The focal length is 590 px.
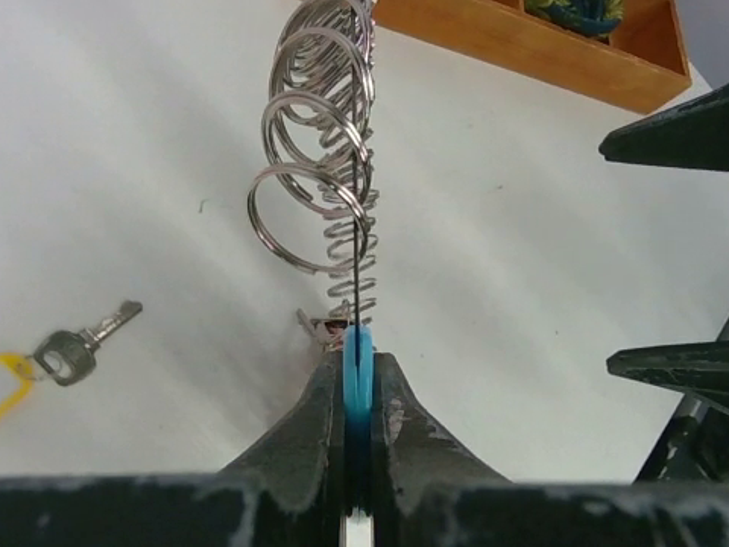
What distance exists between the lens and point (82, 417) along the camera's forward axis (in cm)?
26.7

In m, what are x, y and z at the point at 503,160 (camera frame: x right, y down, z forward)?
(0.101, -0.082, 0.432)

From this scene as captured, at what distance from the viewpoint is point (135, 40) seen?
0.34m

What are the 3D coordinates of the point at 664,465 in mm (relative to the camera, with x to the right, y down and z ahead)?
(206, 132, 398)

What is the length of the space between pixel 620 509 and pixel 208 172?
0.33m

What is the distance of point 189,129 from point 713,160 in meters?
0.26

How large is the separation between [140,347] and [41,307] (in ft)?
0.16

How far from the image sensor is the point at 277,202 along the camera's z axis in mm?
345

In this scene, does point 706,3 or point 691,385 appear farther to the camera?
point 706,3

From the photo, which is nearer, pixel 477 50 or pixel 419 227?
pixel 419 227

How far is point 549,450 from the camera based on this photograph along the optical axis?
0.36m

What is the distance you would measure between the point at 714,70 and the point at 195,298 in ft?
1.92

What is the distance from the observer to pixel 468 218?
1.313 ft

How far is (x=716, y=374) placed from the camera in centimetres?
17.8

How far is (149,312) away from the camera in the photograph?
11.61 inches

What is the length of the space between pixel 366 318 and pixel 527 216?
15.6cm

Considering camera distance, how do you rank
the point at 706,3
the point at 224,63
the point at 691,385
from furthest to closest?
the point at 706,3, the point at 224,63, the point at 691,385

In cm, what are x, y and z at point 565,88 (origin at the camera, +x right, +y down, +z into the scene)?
(16.6, -15.2, 48.9)

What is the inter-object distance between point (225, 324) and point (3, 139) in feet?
0.47

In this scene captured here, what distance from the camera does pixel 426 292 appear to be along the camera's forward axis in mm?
366

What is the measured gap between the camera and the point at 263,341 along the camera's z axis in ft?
1.03

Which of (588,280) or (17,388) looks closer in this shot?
(17,388)

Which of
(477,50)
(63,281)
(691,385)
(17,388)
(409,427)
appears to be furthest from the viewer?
(477,50)
